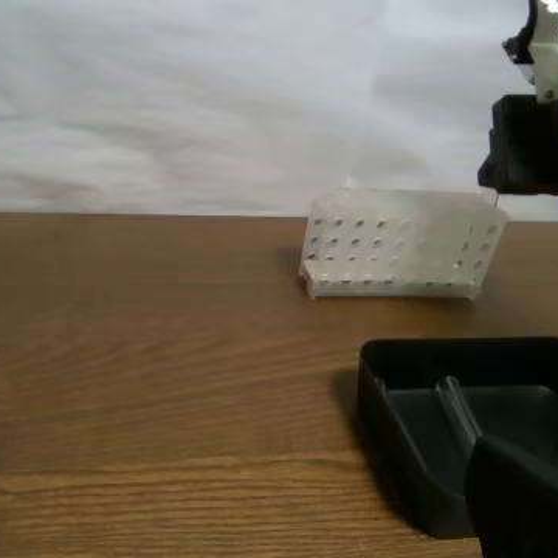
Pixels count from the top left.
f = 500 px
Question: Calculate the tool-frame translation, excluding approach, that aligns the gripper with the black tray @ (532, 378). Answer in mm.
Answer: 238 right, then 167 down

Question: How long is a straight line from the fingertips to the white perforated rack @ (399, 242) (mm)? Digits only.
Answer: 429

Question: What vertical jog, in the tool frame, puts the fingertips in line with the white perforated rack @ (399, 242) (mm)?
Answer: 106 down

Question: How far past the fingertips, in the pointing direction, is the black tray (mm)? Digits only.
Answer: 251

